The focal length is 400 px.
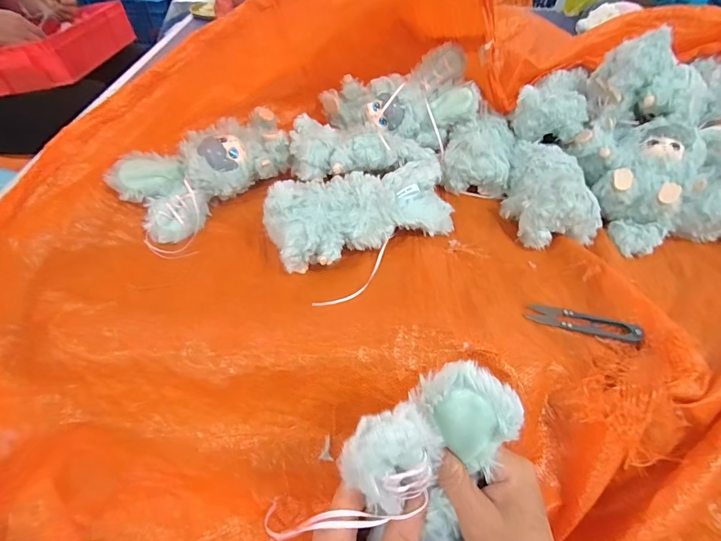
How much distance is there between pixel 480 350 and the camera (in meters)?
0.36

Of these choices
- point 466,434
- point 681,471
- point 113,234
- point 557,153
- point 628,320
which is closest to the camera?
point 466,434

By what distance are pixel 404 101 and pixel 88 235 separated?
0.43m

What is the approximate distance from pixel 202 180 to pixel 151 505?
1.116ft

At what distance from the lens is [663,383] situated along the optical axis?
337 millimetres

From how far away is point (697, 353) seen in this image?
1.132 feet

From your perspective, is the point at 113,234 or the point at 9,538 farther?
the point at 113,234

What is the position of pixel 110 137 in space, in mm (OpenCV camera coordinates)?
(-267, -142, 427)

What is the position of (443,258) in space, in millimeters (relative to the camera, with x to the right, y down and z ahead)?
(96, -14, 466)

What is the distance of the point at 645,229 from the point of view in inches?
18.82

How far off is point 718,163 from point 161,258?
26.12 inches

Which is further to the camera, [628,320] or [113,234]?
[113,234]

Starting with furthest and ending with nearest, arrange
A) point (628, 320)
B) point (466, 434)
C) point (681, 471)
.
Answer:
point (628, 320) → point (681, 471) → point (466, 434)

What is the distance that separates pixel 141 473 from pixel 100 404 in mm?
82

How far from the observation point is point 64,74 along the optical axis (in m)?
0.91

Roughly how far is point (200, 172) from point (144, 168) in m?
0.06

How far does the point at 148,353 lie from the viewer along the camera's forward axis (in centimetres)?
36.3

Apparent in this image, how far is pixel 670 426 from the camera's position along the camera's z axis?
33.2 centimetres

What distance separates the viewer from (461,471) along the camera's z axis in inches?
10.09

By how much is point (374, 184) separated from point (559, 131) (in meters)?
0.29

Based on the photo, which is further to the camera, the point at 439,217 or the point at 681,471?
the point at 439,217

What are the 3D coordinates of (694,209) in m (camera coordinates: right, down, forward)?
(0.402, -0.073, 0.483)

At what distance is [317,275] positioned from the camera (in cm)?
44.3
